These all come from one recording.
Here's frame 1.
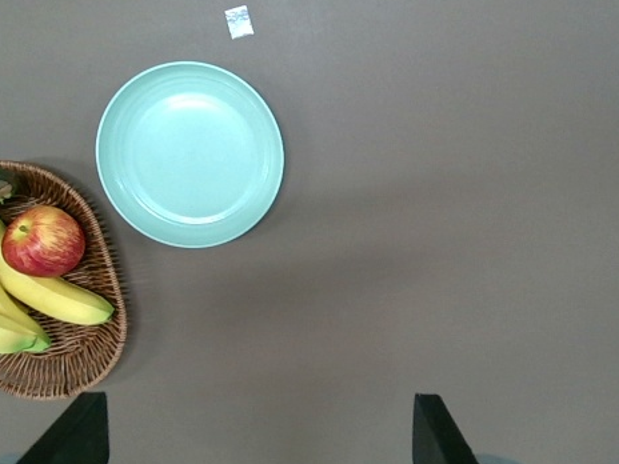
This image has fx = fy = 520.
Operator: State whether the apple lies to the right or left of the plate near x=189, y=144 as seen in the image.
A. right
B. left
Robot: B
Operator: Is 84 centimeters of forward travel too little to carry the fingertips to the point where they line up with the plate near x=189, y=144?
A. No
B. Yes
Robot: A
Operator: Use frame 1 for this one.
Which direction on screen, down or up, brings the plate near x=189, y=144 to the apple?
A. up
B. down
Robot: B
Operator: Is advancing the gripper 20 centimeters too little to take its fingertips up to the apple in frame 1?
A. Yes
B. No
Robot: A
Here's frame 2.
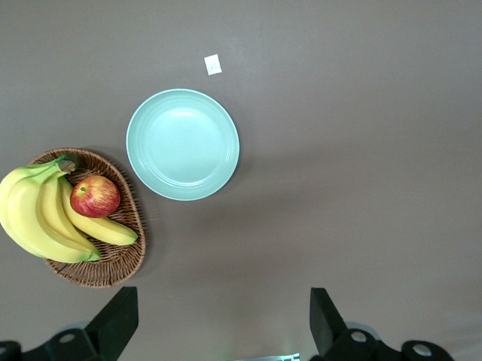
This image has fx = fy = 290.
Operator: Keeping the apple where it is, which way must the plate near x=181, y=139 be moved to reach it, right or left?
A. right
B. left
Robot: B
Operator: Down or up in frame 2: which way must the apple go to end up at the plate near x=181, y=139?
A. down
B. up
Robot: B
